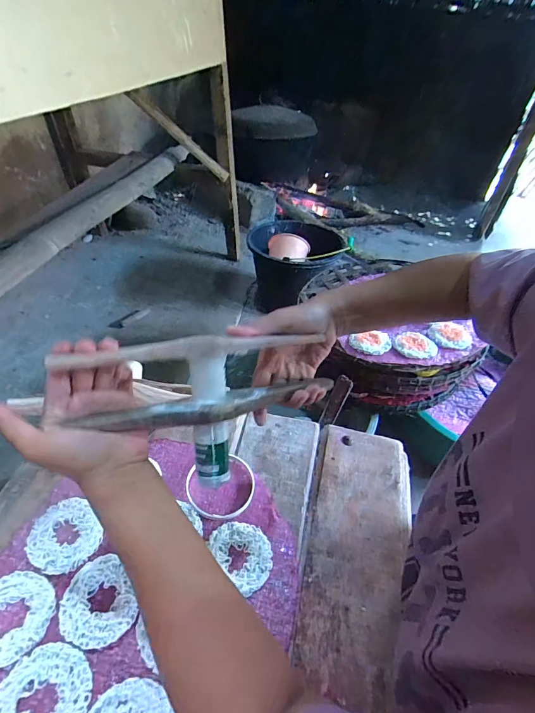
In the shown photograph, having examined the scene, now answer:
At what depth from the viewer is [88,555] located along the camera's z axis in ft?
1.339

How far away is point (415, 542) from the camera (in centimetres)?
35.0

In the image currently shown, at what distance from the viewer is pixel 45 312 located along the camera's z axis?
1260 millimetres

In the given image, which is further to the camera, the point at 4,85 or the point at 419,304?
the point at 4,85

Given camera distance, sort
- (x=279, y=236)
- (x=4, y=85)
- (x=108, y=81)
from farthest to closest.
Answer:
(x=279, y=236) → (x=108, y=81) → (x=4, y=85)

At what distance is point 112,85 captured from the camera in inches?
26.82

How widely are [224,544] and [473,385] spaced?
754 mm

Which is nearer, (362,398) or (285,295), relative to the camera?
(362,398)

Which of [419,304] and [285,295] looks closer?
[419,304]

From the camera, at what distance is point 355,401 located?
0.772m

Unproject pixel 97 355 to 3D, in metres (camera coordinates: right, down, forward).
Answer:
(-0.144, -0.001, 0.308)

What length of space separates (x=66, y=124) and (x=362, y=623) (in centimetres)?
169.6

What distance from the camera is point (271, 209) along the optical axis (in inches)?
70.85

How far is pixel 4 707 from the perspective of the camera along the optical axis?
0.316 m

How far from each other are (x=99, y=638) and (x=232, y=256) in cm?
141.3

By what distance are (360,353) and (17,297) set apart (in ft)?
4.043

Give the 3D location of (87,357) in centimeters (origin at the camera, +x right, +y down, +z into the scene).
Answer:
(-15.1, 0.1, 30.4)

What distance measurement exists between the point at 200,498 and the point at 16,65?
63.4cm

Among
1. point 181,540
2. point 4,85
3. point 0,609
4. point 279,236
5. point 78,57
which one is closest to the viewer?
point 181,540

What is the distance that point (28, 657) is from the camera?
342 mm

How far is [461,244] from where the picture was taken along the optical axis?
72.73 inches

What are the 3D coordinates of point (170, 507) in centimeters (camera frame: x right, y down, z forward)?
(-8.1, 12.6, 30.3)

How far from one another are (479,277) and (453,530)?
0.884ft
